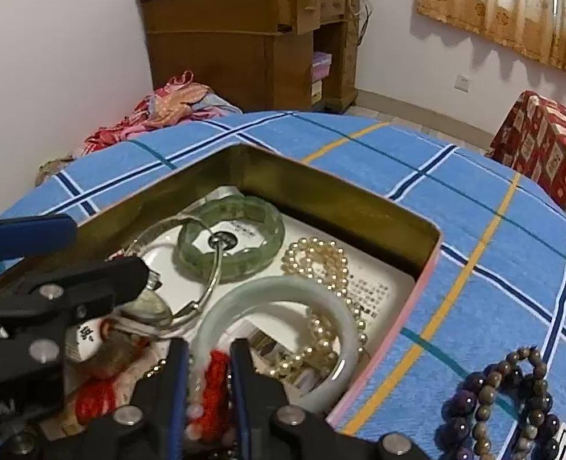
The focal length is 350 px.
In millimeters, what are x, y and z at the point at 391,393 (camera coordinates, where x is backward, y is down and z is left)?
(-149, 75, -55)

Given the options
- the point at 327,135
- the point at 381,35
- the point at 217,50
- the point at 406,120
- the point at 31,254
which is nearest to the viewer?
the point at 31,254

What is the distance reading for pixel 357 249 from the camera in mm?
210

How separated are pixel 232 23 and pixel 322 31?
761 mm

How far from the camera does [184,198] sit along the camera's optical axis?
21.5 cm

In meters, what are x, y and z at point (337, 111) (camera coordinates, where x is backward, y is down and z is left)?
(-1.937, -0.678, -0.339)

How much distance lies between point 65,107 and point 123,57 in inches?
12.32

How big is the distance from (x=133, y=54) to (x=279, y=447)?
1.426 metres

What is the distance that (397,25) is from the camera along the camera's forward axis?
1733 mm

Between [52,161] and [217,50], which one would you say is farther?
[217,50]

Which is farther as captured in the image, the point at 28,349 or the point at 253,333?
the point at 253,333

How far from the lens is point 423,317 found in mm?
184

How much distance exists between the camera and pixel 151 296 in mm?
154

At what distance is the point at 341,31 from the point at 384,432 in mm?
1840

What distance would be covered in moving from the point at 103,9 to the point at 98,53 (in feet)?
0.577

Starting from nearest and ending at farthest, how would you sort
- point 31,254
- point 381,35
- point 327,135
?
point 31,254 < point 327,135 < point 381,35

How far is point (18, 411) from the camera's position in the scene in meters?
0.049

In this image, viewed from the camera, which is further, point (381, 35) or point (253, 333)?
point (381, 35)

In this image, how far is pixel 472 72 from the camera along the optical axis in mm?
1682

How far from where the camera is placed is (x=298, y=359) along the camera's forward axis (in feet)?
0.492

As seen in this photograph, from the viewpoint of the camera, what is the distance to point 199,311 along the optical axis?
0.173 metres

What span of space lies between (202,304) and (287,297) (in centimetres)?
4.5

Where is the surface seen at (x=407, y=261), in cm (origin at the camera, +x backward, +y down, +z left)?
(-19.4, 1.7, -7.3)
